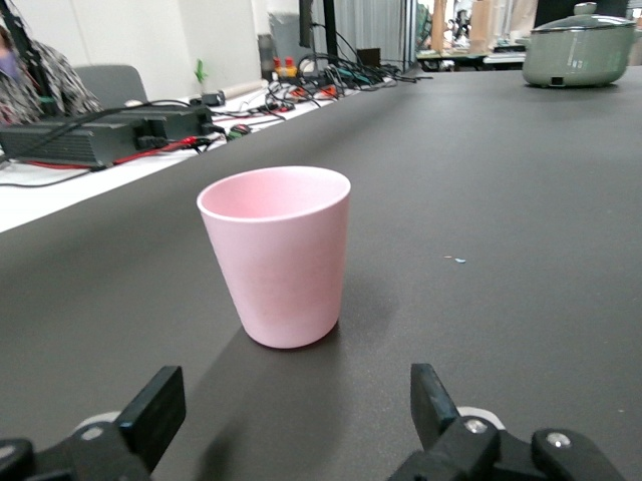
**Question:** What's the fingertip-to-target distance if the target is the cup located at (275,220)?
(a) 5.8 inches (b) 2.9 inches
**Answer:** b

